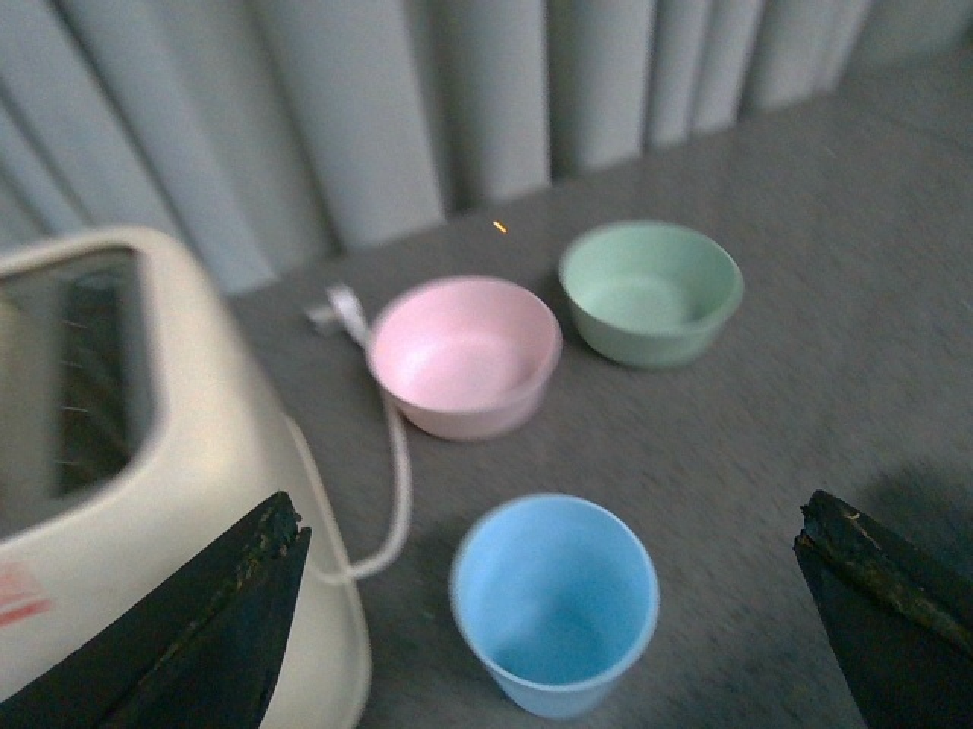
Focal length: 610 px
Determine how far the end effector tips are from the blue cup.

19.5 cm

In the approach direction, what's the distance between the fingertips and the toaster?

8.2 cm

How much left-right adjustment before the fingers are lined up with the toaster?

Left by 11.8 cm

